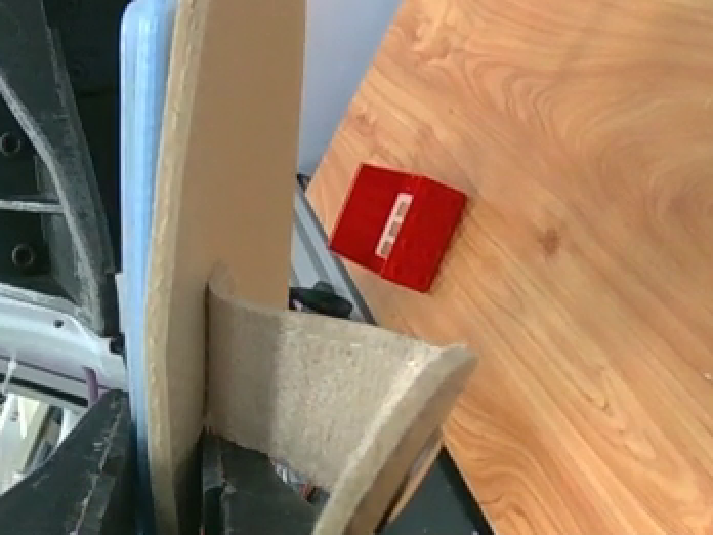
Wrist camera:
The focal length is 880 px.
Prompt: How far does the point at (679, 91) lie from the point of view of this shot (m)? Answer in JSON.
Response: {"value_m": 0.412}

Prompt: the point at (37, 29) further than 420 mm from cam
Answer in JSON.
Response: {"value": false}

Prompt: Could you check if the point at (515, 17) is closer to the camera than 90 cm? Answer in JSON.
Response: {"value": true}

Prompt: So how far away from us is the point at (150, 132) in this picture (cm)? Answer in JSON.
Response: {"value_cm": 11.3}

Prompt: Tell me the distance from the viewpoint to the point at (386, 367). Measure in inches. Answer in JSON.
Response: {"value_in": 4.2}

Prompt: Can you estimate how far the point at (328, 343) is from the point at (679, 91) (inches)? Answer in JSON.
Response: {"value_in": 13.5}

